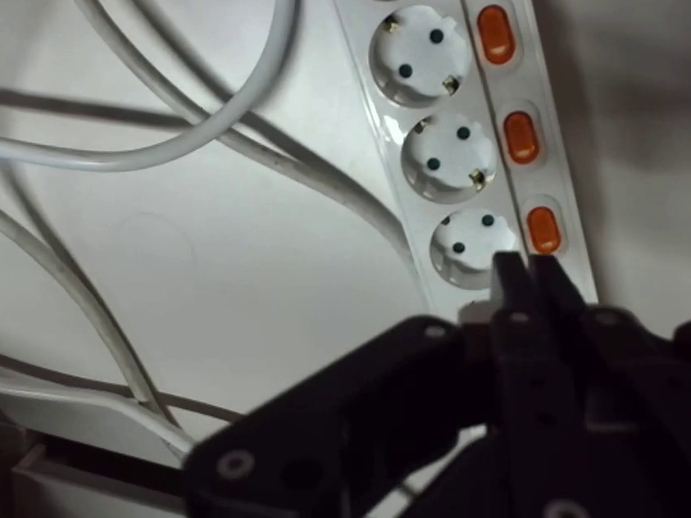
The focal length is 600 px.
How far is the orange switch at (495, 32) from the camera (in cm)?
22.0
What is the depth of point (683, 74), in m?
0.27
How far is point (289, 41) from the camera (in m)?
0.27
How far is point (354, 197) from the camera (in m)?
0.29
